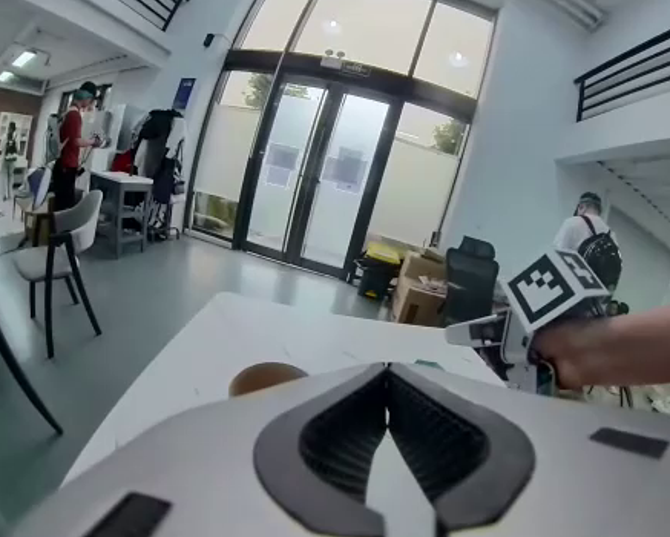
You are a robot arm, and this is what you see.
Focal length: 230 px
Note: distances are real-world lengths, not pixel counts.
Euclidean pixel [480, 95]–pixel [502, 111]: 36 centimeters.
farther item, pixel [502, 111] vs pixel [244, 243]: Pixel [244, 243].
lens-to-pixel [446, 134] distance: 238 centimeters.
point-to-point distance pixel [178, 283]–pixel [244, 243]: 127 centimeters.
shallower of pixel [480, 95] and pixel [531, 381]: Pixel [531, 381].
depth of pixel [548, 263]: 16 centimeters.
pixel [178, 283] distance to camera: 202 centimeters.
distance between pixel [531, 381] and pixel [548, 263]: 12 centimeters.
